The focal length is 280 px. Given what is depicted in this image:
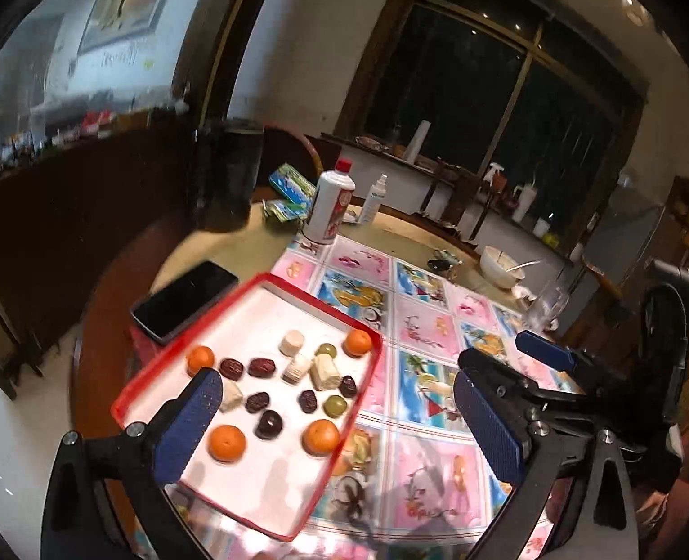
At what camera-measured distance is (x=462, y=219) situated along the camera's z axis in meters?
1.587

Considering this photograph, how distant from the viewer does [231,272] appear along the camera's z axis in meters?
0.449

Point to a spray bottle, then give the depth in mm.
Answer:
(372,200), 778 mm

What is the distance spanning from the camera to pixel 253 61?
1351 mm

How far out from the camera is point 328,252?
1.915ft

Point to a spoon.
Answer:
(523,265)

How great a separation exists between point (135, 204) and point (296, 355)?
1.275m

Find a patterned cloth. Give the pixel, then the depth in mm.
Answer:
[427,326], 496 mm

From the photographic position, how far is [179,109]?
1.023m

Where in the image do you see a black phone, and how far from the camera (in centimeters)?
[184, 304], 32.7 centimeters

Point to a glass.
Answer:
(547, 305)

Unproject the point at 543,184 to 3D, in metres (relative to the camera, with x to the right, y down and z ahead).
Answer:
(1.310, -0.638, 1.405)

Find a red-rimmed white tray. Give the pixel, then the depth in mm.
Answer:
[274,312], 384 mm

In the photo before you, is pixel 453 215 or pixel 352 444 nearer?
pixel 352 444

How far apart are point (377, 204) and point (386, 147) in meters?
0.960

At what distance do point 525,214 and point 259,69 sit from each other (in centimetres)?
199.9

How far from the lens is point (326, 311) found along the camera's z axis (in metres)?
0.398

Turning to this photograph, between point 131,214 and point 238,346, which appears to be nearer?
point 238,346

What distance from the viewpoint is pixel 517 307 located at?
2.451 ft

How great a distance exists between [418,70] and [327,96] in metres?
0.594

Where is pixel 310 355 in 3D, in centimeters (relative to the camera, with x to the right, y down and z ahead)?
(-4.3, 9.7, 34.7)

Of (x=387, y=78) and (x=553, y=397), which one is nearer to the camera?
(x=553, y=397)

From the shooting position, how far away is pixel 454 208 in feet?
5.015
